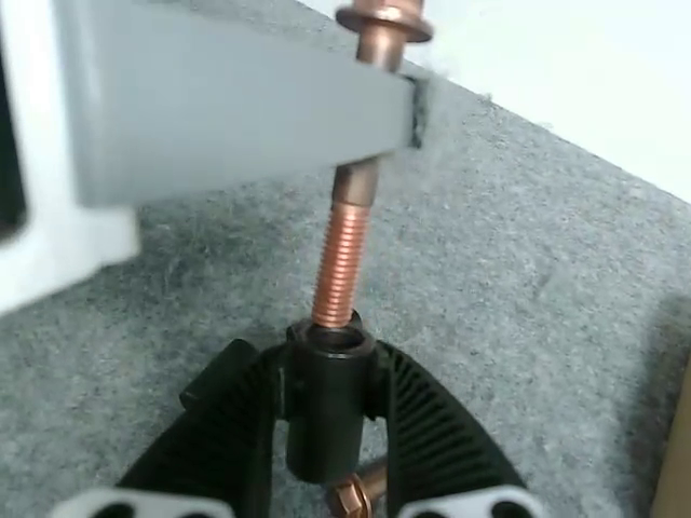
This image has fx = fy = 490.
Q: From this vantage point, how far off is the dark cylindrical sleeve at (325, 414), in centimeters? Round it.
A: 11
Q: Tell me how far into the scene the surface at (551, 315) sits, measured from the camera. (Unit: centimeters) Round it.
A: 28
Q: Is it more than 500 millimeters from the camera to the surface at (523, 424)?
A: no
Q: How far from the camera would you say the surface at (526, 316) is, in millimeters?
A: 272
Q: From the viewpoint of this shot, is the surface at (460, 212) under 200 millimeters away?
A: no
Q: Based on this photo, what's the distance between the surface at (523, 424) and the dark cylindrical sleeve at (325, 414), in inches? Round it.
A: 6
